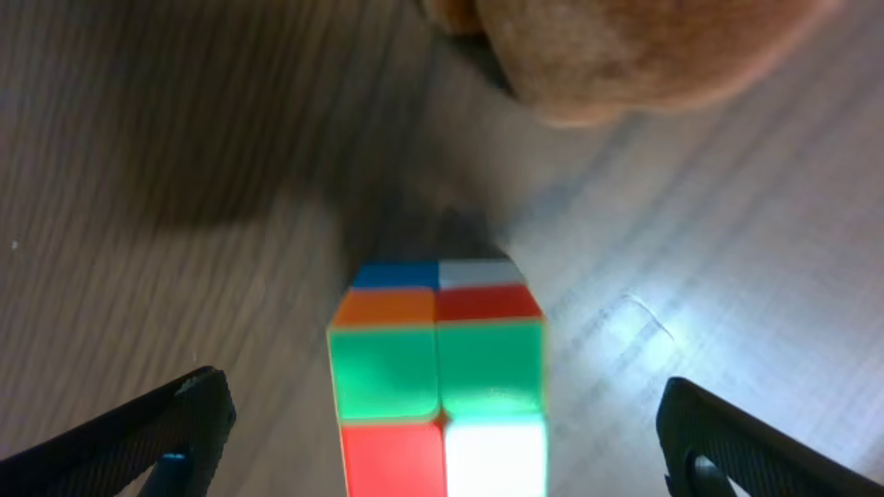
### Does the distance from the fingertips to the green block at pixel <384, 373>, in a straight line, come to more than 1 in? (Y/N)
N

### Is the multicoloured cube at pixel <437, 326> displaced by at most 1.3 in from the gripper's pointing axis? (Y/N)
Y

### Is the gripper's fingertip position short of the multicoloured cube at pixel <437, 326> after moving 0.9 in forward? (Y/N)
N

